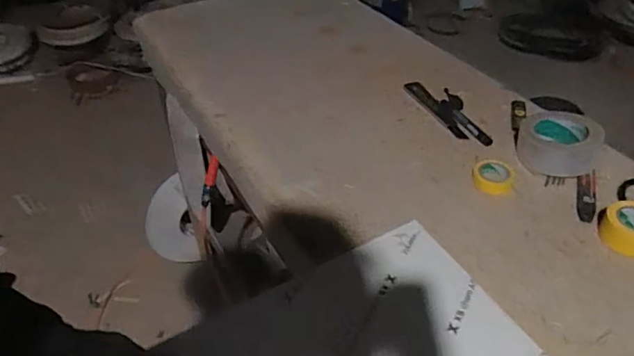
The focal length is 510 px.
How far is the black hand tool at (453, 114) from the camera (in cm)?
87.8
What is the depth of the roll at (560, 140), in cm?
76.6
